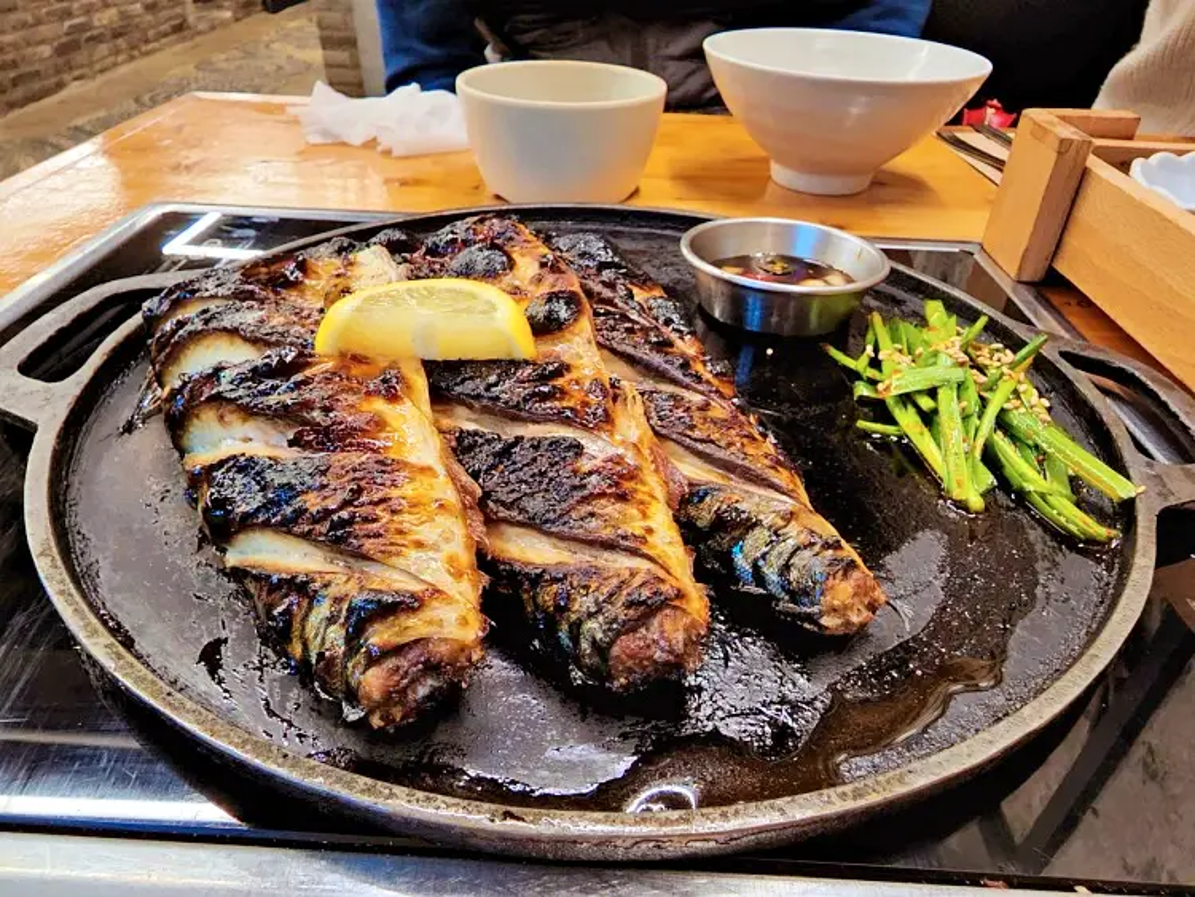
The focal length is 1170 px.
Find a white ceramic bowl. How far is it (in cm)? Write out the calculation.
Pixel: (838, 99)
Opposite edges: (724, 99), (975, 90)
Apparent span = sqrt((975 - 724)**2 + (99 - 90)**2) = 251 px
Real span ~ 12.9 cm
Distance from the camera = focal length * real span / apparent span = 1170 * 12.9 / 251 = 60.1 cm
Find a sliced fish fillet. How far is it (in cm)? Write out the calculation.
Pixel: (325, 481)
Opposite edges: (230, 271), (426, 706)
Apparent span = sqrt((426 - 230)**2 + (706 - 271)**2) = 477 px
Real span ~ 13.6 cm
Distance from the camera = focal length * real span / apparent span = 1170 * 13.6 / 477 = 33.4 cm
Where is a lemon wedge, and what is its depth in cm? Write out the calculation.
Pixel: (427, 322)
Opposite edges: (321, 324), (528, 324)
Apparent span = 528 - 321 = 207 px
Real span ~ 6.7 cm
Distance from the camera = focal length * real span / apparent span = 1170 * 6.7 / 207 = 37.9 cm
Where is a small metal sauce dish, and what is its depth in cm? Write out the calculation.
Pixel: (779, 297)
Opposite edges: (685, 260), (886, 276)
Apparent span = sqrt((886 - 685)**2 + (276 - 260)**2) = 202 px
Real span ~ 8.3 cm
Distance from the camera = focal length * real span / apparent span = 1170 * 8.3 / 202 = 48.1 cm
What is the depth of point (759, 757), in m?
0.307
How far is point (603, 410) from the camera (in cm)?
35.8
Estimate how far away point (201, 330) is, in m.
0.386
